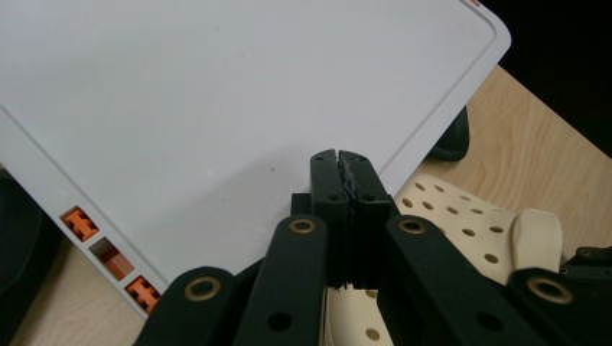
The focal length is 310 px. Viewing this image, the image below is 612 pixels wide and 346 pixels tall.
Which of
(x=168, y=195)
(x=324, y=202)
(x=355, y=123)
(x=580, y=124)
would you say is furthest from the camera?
(x=580, y=124)

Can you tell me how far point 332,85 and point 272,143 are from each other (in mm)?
41

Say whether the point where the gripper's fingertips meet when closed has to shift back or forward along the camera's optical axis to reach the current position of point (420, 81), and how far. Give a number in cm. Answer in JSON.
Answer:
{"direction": "forward", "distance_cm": 4.0}

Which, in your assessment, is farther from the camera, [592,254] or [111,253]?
[592,254]

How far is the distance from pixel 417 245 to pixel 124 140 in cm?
9.4

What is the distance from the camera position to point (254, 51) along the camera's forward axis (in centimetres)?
13.4

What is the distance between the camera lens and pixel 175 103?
0.372 ft

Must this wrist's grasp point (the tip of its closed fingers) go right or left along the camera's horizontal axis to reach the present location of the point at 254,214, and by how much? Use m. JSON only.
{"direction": "left", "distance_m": 0.027}

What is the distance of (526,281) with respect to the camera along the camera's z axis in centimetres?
5.7

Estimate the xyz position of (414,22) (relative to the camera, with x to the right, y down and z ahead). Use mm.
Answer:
(60, -83, 172)

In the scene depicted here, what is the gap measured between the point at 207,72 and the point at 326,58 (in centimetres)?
5.4

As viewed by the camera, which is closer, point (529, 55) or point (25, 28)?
point (25, 28)

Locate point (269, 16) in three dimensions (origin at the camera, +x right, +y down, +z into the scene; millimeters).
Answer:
(-17, -73, 145)

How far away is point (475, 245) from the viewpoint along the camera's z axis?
233 millimetres

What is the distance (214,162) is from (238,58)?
0.162ft

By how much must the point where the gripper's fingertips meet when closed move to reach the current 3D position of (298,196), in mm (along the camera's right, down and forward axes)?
(-12, 5, -20)

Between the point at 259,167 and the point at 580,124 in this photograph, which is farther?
the point at 580,124

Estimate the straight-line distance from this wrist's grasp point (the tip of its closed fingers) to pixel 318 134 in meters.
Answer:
0.022

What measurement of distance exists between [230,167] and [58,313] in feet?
0.650

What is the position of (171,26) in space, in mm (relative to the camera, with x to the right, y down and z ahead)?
(-55, -60, 128)

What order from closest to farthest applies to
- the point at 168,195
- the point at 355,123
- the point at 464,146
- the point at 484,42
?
the point at 168,195 < the point at 355,123 < the point at 484,42 < the point at 464,146

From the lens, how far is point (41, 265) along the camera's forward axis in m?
0.204

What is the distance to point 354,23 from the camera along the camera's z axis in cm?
15.8

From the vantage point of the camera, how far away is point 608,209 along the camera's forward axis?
0.408 metres

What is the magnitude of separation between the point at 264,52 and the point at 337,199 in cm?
8.5

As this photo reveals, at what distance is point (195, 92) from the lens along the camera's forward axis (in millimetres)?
118

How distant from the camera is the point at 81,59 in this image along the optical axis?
4.34 inches
